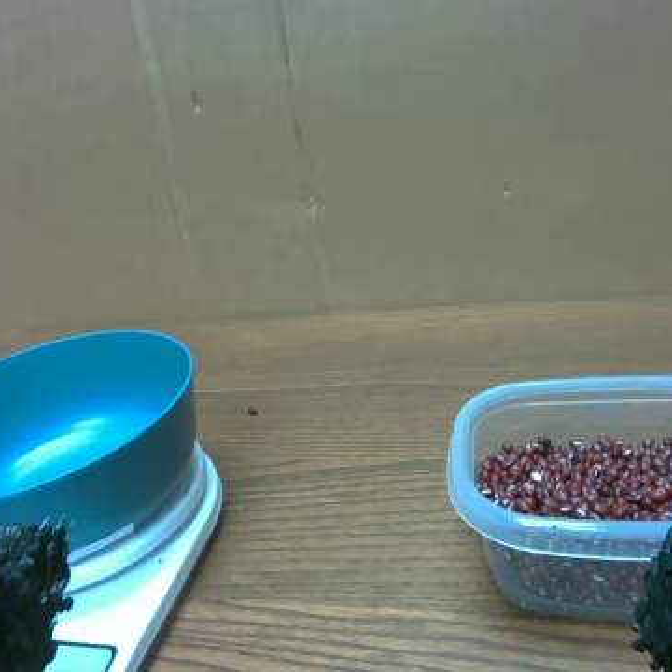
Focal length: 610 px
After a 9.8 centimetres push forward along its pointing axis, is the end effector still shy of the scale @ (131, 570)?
Yes.
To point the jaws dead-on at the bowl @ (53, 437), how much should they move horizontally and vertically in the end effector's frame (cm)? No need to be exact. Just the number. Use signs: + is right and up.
[-21, -16]
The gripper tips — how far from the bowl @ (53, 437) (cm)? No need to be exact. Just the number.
37
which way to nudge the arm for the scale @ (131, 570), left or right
left
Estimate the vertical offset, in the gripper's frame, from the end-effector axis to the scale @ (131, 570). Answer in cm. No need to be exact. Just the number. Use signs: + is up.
-17
